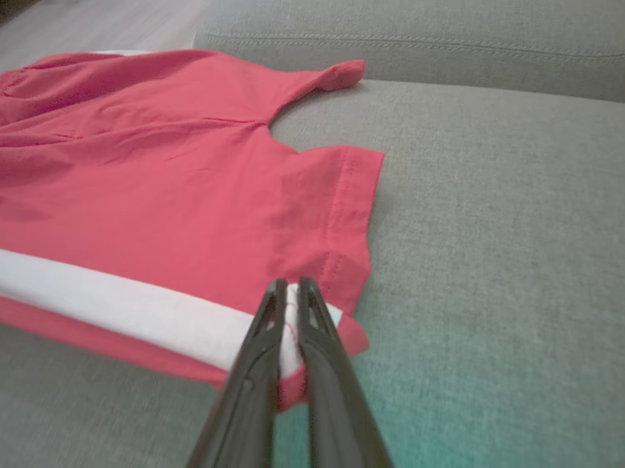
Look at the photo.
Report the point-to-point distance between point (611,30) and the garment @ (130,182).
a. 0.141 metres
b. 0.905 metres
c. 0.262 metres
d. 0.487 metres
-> d
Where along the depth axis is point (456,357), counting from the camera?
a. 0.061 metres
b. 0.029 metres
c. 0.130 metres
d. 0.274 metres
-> c
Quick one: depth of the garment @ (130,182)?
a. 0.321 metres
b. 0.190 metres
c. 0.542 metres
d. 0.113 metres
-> b
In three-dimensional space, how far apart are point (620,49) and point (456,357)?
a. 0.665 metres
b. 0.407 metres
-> b
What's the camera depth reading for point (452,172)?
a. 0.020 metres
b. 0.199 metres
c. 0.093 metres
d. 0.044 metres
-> b
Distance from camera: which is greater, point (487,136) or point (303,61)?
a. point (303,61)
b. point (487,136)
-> a
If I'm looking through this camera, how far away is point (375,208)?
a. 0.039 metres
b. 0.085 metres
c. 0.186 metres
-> c
